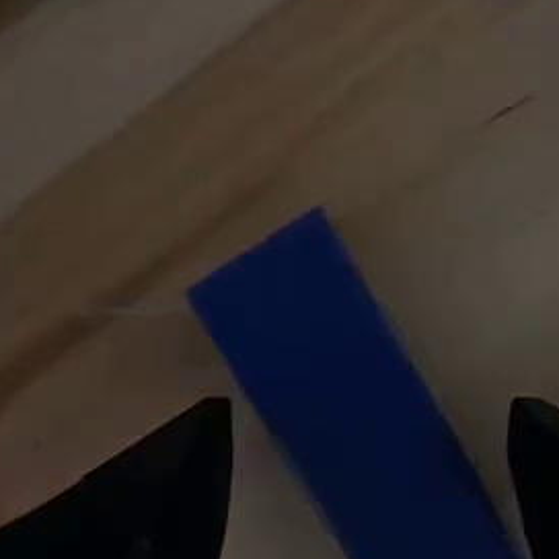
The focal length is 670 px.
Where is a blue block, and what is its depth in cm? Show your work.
Location: (284, 305)
Opposite edges: (309, 488), (437, 409)
Span in the image = sqrt((437 - 309)^2 + (488 - 409)^2) = 150 px
True span: about 2.3 cm
Distance from the camera = focal length * true span / span in the image = 670 * 2.3 / 150 = 10.3 cm
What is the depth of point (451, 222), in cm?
11.3
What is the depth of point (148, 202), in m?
0.11
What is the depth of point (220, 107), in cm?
11.2
